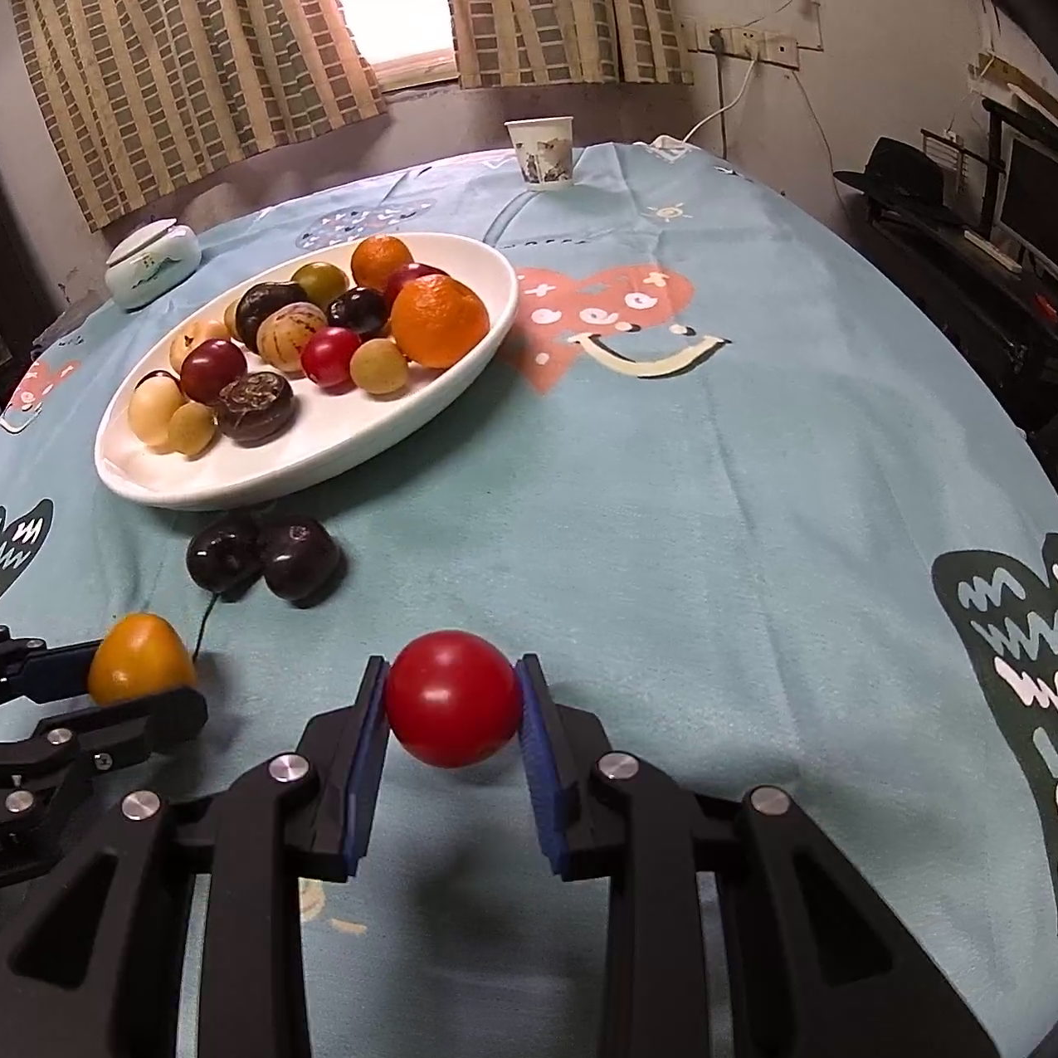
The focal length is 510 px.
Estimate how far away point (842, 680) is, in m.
0.11
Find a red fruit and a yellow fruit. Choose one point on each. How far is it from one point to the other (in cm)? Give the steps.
Red fruit: pixel (450, 694), depth ≈ 10.0 cm
Yellow fruit: pixel (141, 657), depth ≈ 13.2 cm
Offset across the image ≈ 9.5 cm
Depth offset = 13.2 - 10.0 = 3.2 cm
Distance = sqrt(offset across the image^2 + depth offset^2) = sqrt(9.5^2 + 3.2^2) = 10.0 cm
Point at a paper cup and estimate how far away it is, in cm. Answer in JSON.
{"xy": [543, 143], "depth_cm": 39.3}
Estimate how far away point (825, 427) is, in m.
0.17
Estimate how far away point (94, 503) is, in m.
0.25
